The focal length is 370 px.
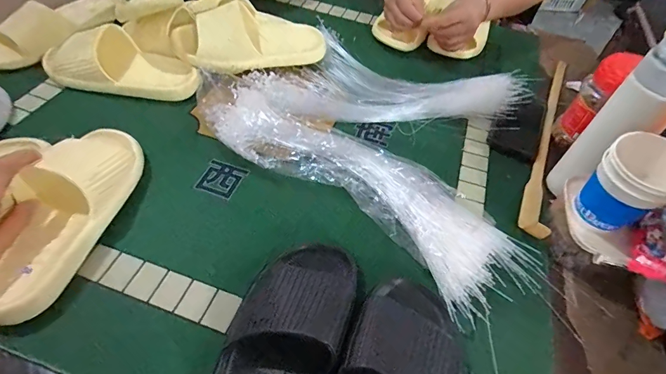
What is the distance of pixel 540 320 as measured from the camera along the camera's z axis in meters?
0.404

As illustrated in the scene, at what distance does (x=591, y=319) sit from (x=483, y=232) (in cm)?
15.6

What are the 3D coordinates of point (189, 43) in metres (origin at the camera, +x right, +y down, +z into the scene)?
(-0.266, -0.267, 0.686)

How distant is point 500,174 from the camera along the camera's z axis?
0.549 meters

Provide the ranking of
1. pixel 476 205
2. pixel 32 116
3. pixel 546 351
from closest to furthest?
pixel 546 351 < pixel 476 205 < pixel 32 116

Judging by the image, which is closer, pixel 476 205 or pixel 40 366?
pixel 40 366

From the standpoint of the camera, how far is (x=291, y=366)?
1.108 feet

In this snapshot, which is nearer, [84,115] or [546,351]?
[546,351]

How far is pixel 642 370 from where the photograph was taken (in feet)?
1.288

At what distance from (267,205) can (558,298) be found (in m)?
0.368

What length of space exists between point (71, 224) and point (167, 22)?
39.9 cm

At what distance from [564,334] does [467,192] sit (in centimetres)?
20.5

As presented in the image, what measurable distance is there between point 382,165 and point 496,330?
23.3 centimetres

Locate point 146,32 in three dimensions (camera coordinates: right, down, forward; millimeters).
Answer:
(-331, -276, 654)

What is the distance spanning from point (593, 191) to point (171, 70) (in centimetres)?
70.3

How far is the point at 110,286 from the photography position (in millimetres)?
408

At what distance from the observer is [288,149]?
515 mm

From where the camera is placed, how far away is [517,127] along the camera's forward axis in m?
0.583

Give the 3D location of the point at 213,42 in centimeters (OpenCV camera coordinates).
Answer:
(-20.1, -24.3, 61.8)

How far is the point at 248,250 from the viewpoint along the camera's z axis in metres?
0.478

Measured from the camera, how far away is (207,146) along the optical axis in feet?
1.765

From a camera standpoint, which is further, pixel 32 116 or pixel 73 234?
pixel 32 116

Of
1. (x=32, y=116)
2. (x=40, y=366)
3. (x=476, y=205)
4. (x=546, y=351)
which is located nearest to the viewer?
(x=40, y=366)
